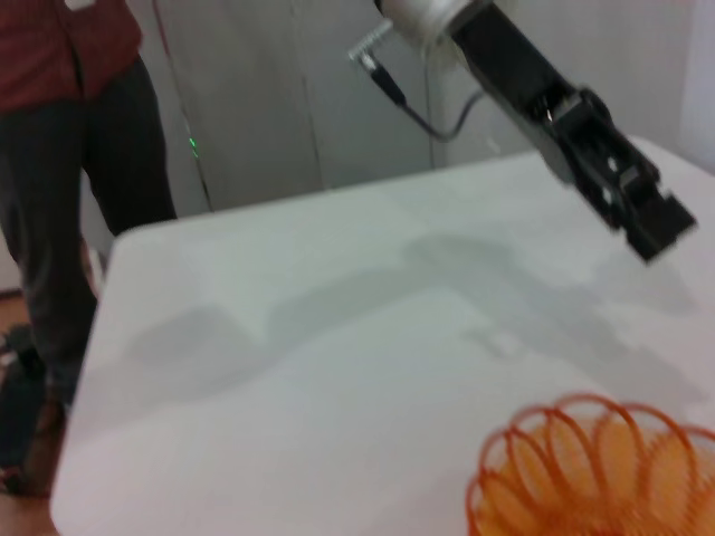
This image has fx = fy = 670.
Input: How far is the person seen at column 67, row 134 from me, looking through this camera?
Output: 1124 mm.
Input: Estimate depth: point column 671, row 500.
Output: 323 mm.
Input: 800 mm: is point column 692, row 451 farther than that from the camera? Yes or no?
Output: No.
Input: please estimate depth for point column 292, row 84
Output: 1888 mm.
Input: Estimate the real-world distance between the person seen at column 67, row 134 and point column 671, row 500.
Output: 1075 mm.
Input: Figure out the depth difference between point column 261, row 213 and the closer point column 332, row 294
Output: 152 mm.
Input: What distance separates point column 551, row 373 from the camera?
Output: 465 mm.
